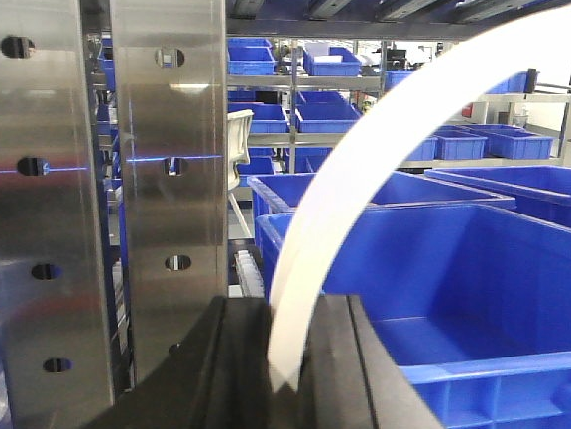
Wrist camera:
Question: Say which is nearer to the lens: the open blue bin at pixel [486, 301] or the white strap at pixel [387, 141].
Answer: white strap

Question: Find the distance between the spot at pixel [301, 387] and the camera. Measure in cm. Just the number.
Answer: 8.7

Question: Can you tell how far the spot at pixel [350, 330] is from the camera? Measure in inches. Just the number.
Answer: 3.6

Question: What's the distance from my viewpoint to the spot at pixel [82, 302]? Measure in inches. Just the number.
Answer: 8.9

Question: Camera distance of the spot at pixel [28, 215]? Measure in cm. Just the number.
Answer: 21.0

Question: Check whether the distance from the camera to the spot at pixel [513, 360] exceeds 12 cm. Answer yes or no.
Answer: yes

